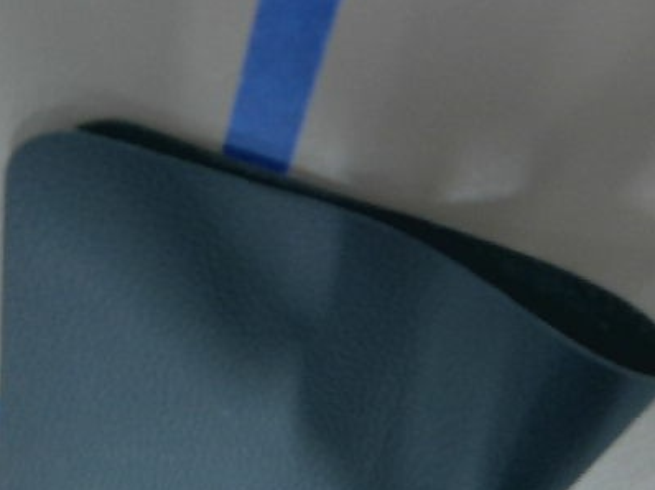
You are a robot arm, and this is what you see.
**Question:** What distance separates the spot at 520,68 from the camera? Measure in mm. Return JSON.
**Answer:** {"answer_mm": 102}

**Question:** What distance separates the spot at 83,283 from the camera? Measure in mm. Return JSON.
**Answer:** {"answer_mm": 126}

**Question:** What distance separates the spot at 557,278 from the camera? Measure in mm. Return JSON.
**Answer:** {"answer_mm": 120}

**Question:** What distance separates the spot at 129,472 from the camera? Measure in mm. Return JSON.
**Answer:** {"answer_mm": 149}

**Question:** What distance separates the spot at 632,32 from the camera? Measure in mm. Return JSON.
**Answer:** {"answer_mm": 98}

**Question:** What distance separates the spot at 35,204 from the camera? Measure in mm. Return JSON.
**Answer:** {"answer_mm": 119}

